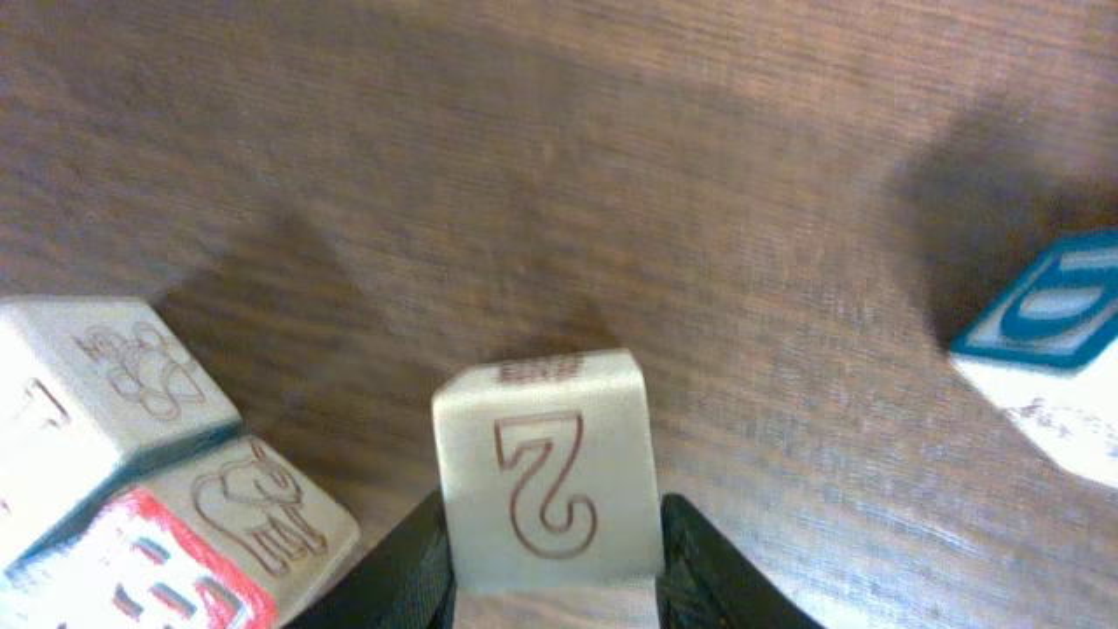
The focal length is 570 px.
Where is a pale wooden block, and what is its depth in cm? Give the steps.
Location: (542, 420)
Edge pixels: (443, 485), (653, 461)
Span in the image = √((653 − 443)² + (485 − 461)²) = 211 px
Physical span ≈ 3.0 cm
Distance = focal length × physical span / span in the image = 570 × 3.0 / 211 = 8.1 cm
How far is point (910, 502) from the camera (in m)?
0.106
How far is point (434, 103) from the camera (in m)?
0.109
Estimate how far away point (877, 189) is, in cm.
10.5
